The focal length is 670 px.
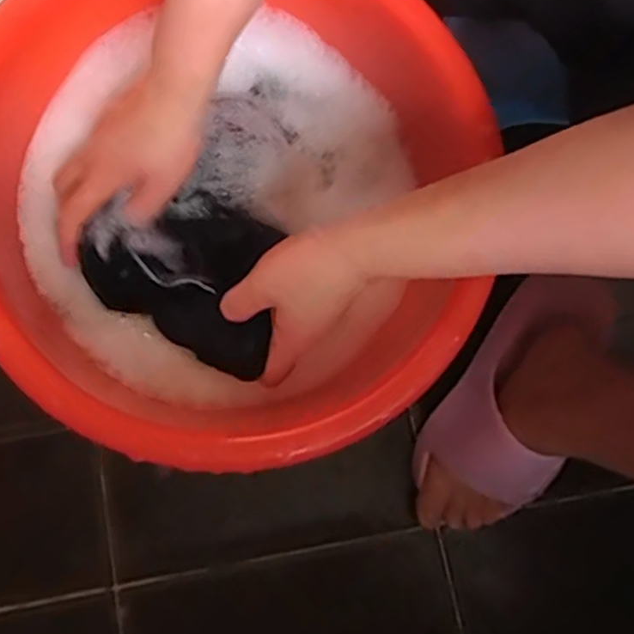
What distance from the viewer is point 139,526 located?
2.174 ft

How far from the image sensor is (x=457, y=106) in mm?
418

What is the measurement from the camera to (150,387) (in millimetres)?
478

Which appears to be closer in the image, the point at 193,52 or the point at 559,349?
the point at 193,52

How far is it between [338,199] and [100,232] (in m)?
0.182

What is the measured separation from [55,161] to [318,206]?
0.676 ft

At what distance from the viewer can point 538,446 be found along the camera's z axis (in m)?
0.605

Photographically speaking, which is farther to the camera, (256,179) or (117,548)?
(117,548)

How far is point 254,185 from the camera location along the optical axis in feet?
1.612

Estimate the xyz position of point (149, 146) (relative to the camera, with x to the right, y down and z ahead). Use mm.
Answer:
(-110, -113, 421)

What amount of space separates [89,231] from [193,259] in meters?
0.078

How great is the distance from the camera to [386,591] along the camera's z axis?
0.705 meters

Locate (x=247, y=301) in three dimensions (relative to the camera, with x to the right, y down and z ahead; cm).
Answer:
(-4.5, -1.2, 43.0)

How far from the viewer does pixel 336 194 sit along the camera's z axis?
0.518 metres

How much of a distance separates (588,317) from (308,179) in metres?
0.281

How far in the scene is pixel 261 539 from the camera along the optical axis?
68.8 centimetres

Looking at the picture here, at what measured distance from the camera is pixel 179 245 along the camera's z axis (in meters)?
0.483

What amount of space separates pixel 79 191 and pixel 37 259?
6.4 cm

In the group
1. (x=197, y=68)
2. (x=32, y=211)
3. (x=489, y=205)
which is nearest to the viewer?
(x=489, y=205)

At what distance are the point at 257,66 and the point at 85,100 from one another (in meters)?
0.138

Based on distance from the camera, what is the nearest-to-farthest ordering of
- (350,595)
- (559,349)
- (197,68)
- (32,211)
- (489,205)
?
1. (489,205)
2. (197,68)
3. (32,211)
4. (559,349)
5. (350,595)

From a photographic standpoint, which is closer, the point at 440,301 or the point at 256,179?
the point at 440,301

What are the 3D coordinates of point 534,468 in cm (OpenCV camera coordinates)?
(17.9, 12.1, 63.9)
